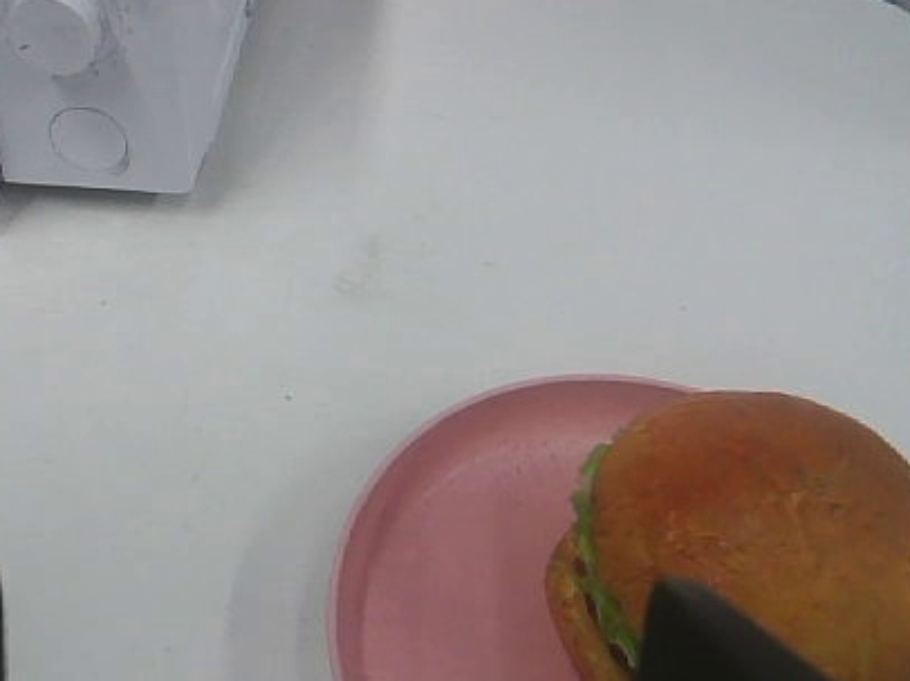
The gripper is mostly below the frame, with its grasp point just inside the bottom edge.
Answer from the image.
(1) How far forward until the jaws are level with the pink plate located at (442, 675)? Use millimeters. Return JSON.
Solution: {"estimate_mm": 204}
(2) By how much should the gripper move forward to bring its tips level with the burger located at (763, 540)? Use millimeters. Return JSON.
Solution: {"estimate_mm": 154}
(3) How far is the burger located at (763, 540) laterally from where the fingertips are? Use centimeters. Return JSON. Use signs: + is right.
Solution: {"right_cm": 11.6}
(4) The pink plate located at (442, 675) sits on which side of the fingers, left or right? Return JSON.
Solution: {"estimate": "right"}
